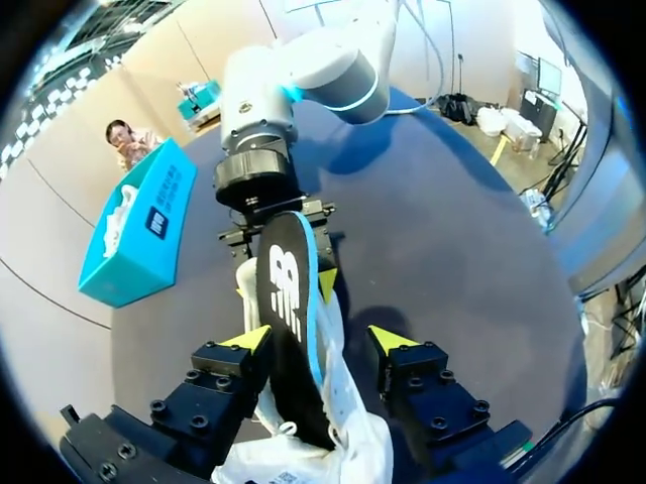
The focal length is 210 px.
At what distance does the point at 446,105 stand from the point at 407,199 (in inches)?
82.41

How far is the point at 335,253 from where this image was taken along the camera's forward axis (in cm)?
28.3

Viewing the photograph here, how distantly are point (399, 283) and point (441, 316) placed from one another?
6.6cm

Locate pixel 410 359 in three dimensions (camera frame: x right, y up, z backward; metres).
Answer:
(0.035, -0.044, -0.071)

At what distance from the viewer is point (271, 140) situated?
20.8cm

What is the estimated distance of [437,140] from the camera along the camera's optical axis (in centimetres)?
34.4

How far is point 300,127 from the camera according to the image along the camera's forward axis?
47.3 cm

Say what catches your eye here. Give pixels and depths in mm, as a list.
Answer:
- black insole (288,292): 116 mm

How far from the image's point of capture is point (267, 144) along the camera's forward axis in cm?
19.9

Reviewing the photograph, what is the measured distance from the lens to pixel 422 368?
6.7 cm

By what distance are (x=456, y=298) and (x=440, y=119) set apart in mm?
415

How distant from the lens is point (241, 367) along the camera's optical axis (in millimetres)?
69

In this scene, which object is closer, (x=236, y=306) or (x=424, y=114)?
(x=236, y=306)

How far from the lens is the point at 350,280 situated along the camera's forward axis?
0.26 meters

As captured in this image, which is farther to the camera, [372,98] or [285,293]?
[372,98]

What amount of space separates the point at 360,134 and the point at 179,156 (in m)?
0.46

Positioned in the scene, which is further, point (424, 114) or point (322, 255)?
point (424, 114)

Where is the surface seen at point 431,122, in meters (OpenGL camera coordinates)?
(0.250, 0.282, -0.376)
